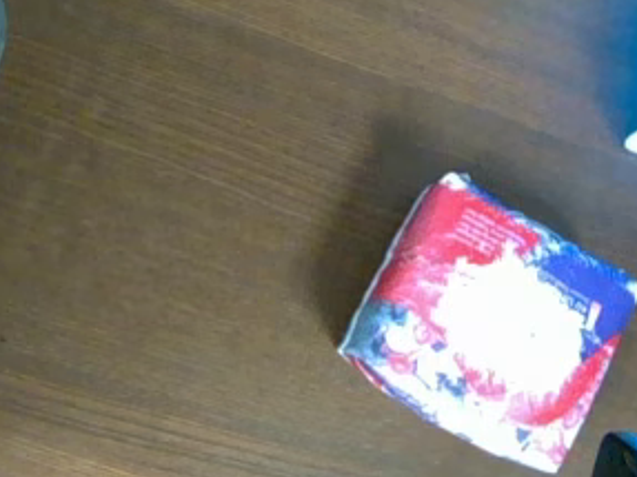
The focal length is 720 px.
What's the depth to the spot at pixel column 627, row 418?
Roughly 19.0 in

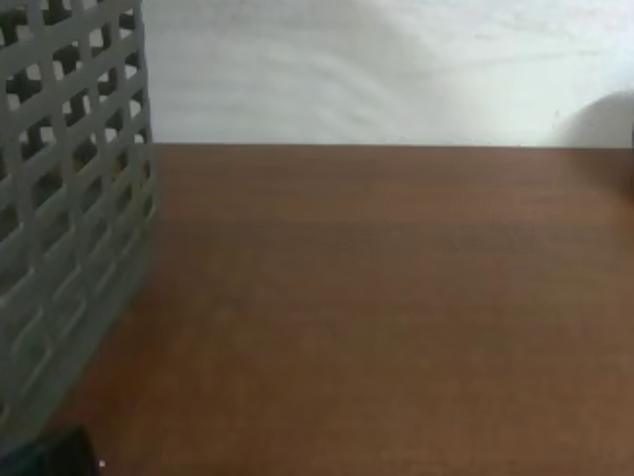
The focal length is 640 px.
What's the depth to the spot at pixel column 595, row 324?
Roughly 14.7 in

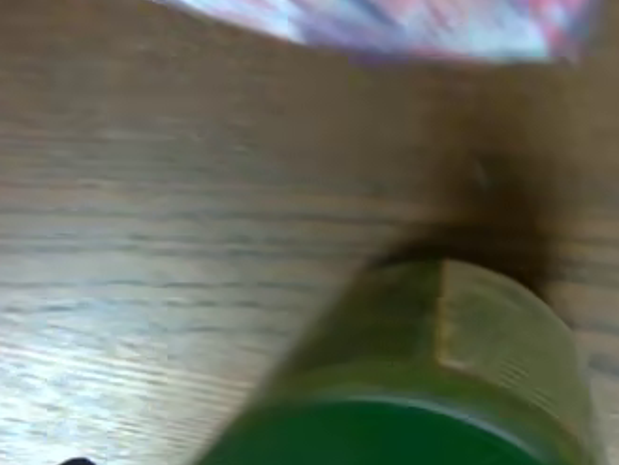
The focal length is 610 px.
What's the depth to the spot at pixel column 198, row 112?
Roughly 5.6 in

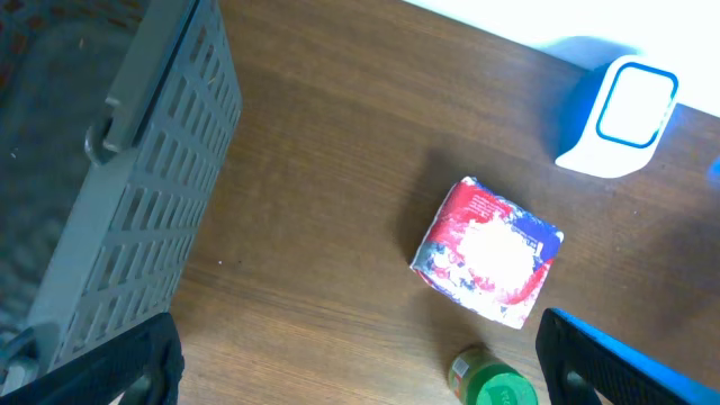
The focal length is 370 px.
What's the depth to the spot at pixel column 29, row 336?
Roughly 5.7 in

